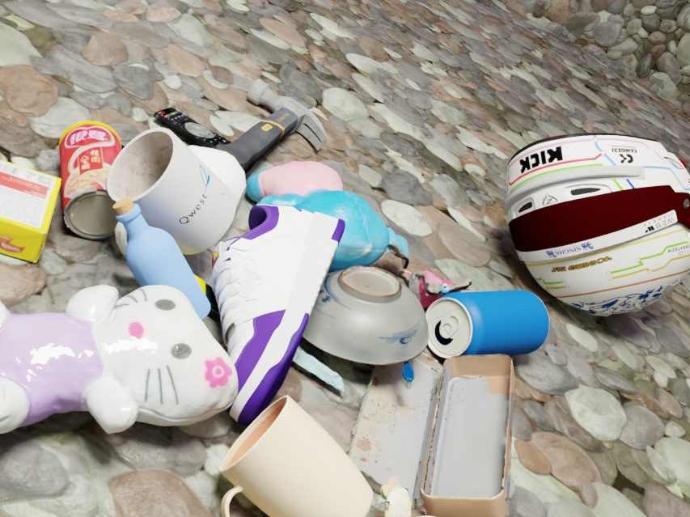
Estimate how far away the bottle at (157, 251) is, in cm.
67.3
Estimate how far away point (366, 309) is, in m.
0.753
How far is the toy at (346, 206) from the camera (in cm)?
89.1
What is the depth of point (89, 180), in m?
0.735
